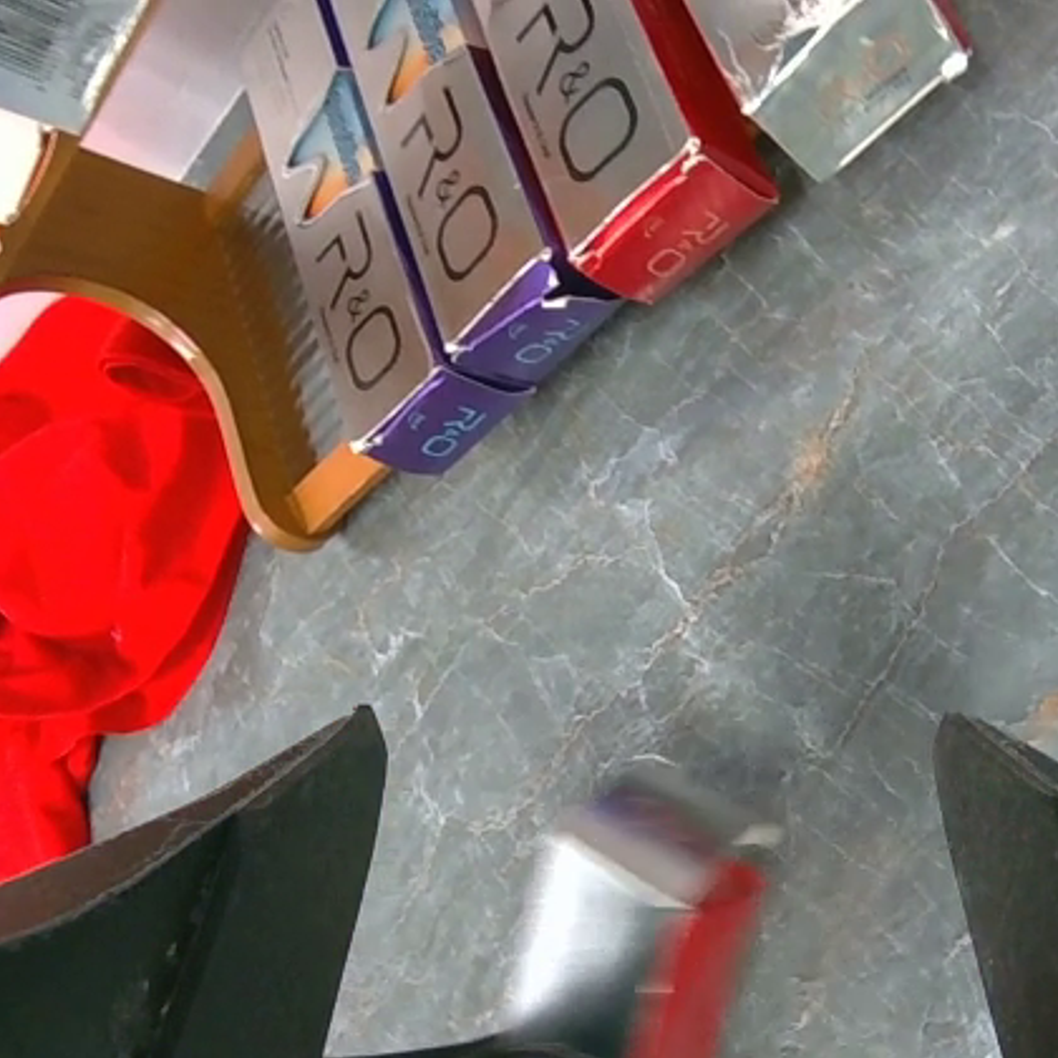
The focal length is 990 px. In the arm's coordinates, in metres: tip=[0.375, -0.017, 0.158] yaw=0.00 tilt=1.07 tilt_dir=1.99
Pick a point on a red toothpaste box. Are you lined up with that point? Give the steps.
Red toothpaste box: pixel (633, 127)
Where the gripper would land if it went straight down: (981, 706)
Error right in the picture ≈ -0.060 m
Error up in the picture ≈ 0.150 m
Picture right, in the arm's axes = (cos(yaw), sin(yaw)) = (cos(0.00), sin(0.00)) = (1.000, 0.000)
Picture up, in the arm's axes = (-sin(yaw), cos(yaw)) = (0.000, 1.000)
Move = error right × picture right + error up × picture up = -0.060 × (1.000, 0.000) + 0.150 × (0.000, 1.000) = (-0.060, 0.150) m
New position = tip + move = (0.375, -0.017) + (-0.060, 0.150) = (0.315, 0.133) m
Length of the move = √((-0.060)² + 0.150²) = 0.162 m
Lined up (within 0.02 m)? 0.162 ≥ 0.02, so no
